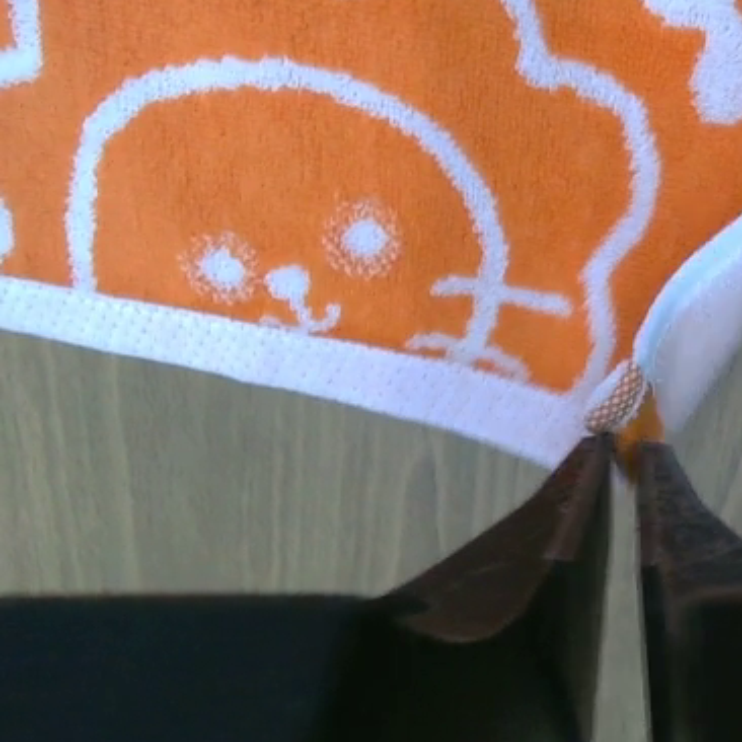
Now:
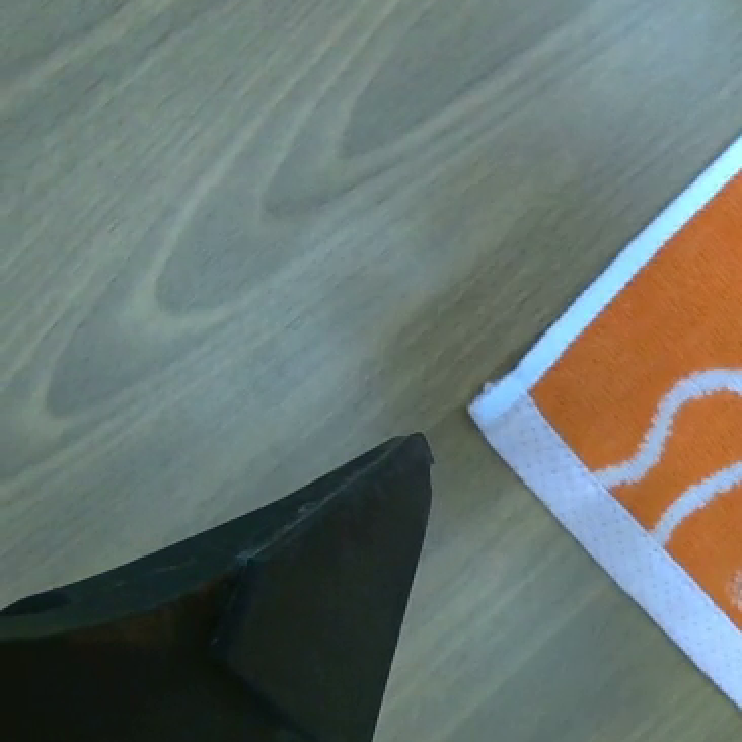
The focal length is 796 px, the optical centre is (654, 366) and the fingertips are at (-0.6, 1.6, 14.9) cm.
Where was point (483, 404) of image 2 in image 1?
out of view
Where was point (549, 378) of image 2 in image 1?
out of view
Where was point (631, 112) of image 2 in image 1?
out of view
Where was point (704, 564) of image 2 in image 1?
[150, 282]
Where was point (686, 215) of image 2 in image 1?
out of view
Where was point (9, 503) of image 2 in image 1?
out of view
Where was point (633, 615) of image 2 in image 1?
[155, 369]
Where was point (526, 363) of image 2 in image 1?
out of view
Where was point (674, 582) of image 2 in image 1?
[140, 318]
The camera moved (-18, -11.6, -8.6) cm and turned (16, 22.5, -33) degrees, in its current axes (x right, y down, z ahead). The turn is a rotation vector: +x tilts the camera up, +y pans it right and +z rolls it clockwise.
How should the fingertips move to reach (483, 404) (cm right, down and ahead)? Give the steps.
Match in image 1: out of view, so can't triangulate
Estimated depth ≈ 20.7 cm
Right of the camera = (x - centre x) * depth / focal length = (483 - 654) * 20.7 / 796 = -4.4 cm
Down from the camera = (y - centre y) * depth / focal length = (404 - 366) * 20.7 / 796 = 1.0 cm
Offset = (right, down, depth) - fingertips = (-4.4, 1.0, 20.7) - (-0.6, 1.6, 14.9) = (-3.8, -0.6, 5.8) cm
Would closing now pinch that exact spot? no
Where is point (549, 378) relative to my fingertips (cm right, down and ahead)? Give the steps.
Match in image 1: out of view, so can't triangulate
Estimated depth ≈ 20.9 cm
Right of the camera = (x - centre x) * depth / focal length = (549 - 654) * 20.9 / 796 = -2.8 cm
Down from the camera = (y - centre y) * depth / focal length = (378 - 366) * 20.9 / 796 = 0.3 cm
Offset = (right, down, depth) - fingertips = (-2.8, 0.3, 20.9) - (-0.6, 1.6, 14.9) = (-2.2, -1.3, 6.0) cm
Would closing now pinch that exact spot? no
